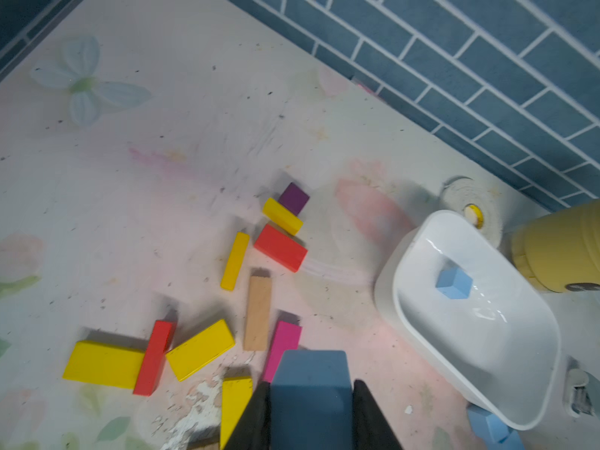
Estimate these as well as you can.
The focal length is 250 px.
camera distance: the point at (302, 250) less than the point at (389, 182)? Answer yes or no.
yes
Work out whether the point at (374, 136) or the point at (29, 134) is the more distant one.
point at (374, 136)
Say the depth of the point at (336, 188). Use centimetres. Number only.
37.1
